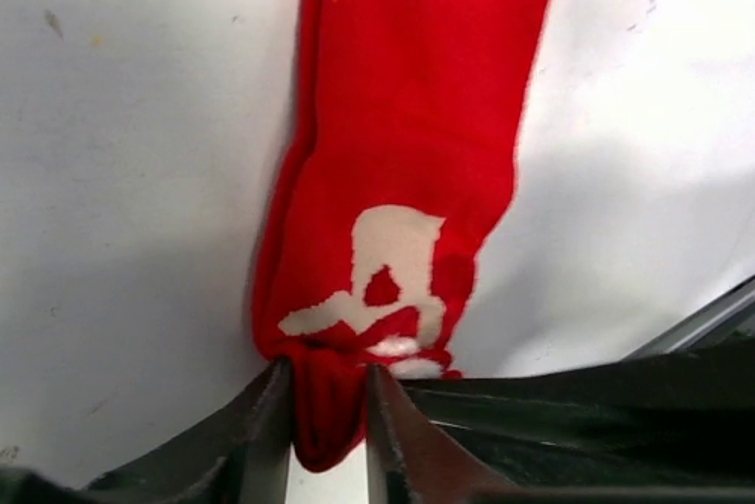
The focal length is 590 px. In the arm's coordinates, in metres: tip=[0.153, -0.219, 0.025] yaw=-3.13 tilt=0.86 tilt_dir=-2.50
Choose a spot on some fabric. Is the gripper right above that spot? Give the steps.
Fabric: at (421, 26)
Where the gripper would land: (329, 373)
Error right in the image ≈ 0.039 m
Error up in the image ≈ 0.081 m
Image right, in the arm's axes = (cos(yaw), sin(yaw)) = (cos(-3.13), sin(-3.13)) = (-1.000, -0.012)
Image up, in the arm's axes = (-sin(yaw), cos(yaw)) = (0.012, -1.000)
Move = error right × image right + error up × image up = 0.039 × (-1.000, -0.012) + 0.081 × (0.012, -1.000) = (-0.038, -0.081) m
New position = tip + move = (0.153, -0.219) + (-0.038, -0.081) = (0.115, -0.300) m
Length of the move = √((-0.038)² + (-0.081)²) = 0.089 m
Lined up (within 0.02 m)? 0.089 ≥ 0.02, so no
